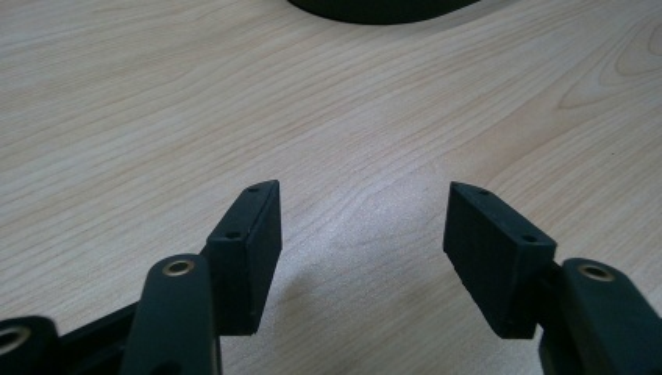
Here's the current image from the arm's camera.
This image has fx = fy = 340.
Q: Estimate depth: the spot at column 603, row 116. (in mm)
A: I'd estimate 157 millimetres.
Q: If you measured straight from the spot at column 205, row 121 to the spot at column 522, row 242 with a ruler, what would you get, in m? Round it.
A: They're about 0.14 metres apart.
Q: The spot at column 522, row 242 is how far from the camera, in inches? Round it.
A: Close to 3 inches.
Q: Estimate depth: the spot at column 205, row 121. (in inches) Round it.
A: Estimated at 6 inches.
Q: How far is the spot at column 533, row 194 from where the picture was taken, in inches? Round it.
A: I'd estimate 5 inches.
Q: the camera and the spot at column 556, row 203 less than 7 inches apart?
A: yes
